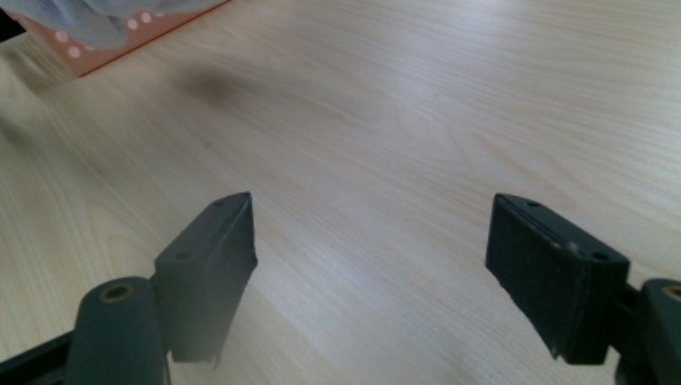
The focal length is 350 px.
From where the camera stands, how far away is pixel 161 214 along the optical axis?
0.208m

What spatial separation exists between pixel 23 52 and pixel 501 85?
0.511 meters

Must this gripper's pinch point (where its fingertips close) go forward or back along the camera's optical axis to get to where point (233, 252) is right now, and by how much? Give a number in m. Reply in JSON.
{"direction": "back", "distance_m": 0.029}

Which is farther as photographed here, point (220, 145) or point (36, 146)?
point (36, 146)

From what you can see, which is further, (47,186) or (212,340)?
(47,186)

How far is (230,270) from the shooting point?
8.1 cm

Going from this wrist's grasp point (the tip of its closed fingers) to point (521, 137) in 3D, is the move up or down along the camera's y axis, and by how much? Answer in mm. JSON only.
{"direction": "up", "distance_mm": 41}

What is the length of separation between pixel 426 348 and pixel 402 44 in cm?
23.9

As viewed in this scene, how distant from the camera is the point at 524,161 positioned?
7.61 inches

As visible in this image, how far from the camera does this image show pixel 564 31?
0.266 meters

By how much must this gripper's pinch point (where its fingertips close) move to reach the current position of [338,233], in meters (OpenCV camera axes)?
(-0.010, 0.013, 0.069)

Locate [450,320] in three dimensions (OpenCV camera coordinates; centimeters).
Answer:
(4.7, 5.3, 14.6)

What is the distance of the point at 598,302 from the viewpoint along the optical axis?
0.067 m

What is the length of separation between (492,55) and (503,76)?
0.028 m

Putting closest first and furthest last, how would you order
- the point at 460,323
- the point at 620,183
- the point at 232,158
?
1. the point at 460,323
2. the point at 620,183
3. the point at 232,158

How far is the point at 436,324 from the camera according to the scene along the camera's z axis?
14.6cm

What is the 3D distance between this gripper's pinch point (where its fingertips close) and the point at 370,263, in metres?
0.061

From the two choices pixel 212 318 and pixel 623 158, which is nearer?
pixel 212 318

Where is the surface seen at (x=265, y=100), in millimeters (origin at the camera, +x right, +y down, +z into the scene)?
(-56, -71, 266)

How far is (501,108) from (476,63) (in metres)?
0.054

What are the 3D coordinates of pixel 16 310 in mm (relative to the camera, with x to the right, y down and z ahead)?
(-167, 61, 180)

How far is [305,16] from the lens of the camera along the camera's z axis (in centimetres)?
34.7

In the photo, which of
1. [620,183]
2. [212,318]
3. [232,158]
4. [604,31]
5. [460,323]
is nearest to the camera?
[212,318]

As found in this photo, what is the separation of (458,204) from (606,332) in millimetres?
115

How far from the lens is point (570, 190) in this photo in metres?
0.177

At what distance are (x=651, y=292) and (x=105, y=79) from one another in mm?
403

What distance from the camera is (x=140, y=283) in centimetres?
6.5
